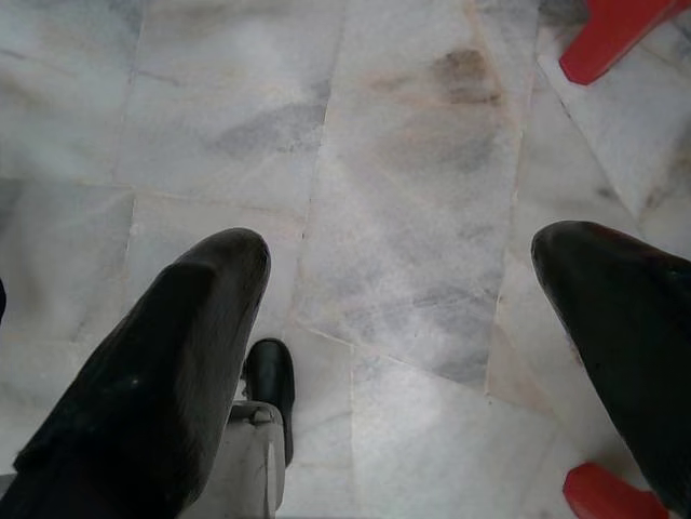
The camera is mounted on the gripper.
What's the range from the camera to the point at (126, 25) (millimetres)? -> 711 millimetres
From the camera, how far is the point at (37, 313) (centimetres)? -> 67.6 centimetres
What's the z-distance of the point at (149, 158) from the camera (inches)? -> 27.3 inches
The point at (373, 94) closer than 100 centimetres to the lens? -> yes
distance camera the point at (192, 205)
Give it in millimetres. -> 688 millimetres
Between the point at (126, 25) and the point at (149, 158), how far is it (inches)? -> 8.9 inches
